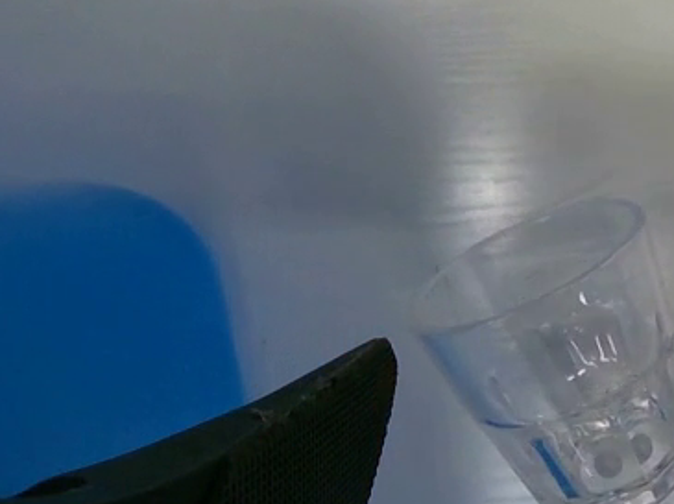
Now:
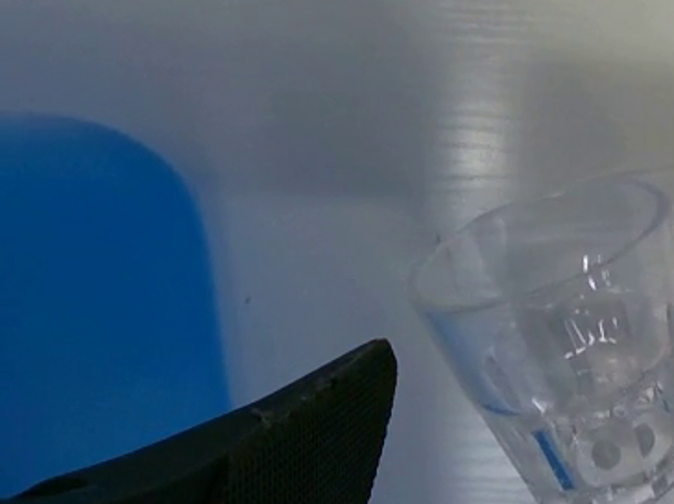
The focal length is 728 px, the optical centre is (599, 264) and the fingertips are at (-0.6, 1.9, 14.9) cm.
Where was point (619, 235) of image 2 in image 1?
[606, 251]
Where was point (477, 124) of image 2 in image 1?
[469, 159]
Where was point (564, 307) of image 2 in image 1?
[560, 326]
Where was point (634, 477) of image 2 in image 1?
[634, 482]
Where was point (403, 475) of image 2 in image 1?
[423, 499]
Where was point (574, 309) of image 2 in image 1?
[572, 328]
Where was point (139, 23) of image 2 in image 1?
[146, 93]
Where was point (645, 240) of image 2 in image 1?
[620, 254]
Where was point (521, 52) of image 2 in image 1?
[511, 86]
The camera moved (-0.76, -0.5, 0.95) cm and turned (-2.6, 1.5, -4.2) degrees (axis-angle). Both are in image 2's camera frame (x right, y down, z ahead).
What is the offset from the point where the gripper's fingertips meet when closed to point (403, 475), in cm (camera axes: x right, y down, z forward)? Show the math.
Same point in image 1: (423, 499)
Lens distortion: small
Without the rotation = (423, 499) rotated by (2.6, -1.5, 4.2) degrees = (390, 450)
Disparity in y = 450 - 475 = -25 px
Pixels from centre = 450 - 264 = 186 px
Depth = (focal length * move down - pixels from centre * move ahead) / disparity = (728 * (-0.5) - 186 * 0.95) / (-25) = (-364 - 176.7) / (-25) = -540.7 / (-25) = 21.6 cm
Right of the camera = (x - centre x) * depth / focal length = (403 - 599) * 21.6 / 728 = -5.8 cm
Down from the camera = (y - centre y) * depth / focal length = (475 - 264) * 21.6 / 728 = 6.3 cm
From the fingertips = (right, down, depth) - fingertips = (-5.8, 6.3, 21.6) - (-0.6, 1.9, 14.9) = (-5.2, 4.4, 6.7) cm
Would the fingertips close on that exact spot? no
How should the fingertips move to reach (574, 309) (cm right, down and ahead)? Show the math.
Same point in image 1: (572, 328)
Lens distortion: small
Without the rotation = (572, 328) rotated by (2.6, -1.5, 4.2) degrees = (550, 292)
Disparity in x = 550 - 574 = -24 px
Pixels from centre = 550 - 599 = -49 px
Depth = (focal length * move right - pixels from centre * move ahead) / disparity = (728 * (-0.76) - (-49) * 0.95) / (-24) = (-553.28 - (-46.55)) / (-24) = -506.73 / (-24) = 21.1 cm
Right of the camera = (x - centre x) * depth / focal length = (574 - 599) * 21.1 / 728 = -0.7 cm
Down from the camera = (y - centre y) * depth / focal length = (309 - 264) * 21.1 / 728 = 1.3 cm
From the fingertips = (right, down, depth) - fingertips = (-0.7, 1.3, 21.1) - (-0.6, 1.9, 14.9) = (-0.1, -0.6, 6.2) cm
Would the fingertips close on that exact spot? no
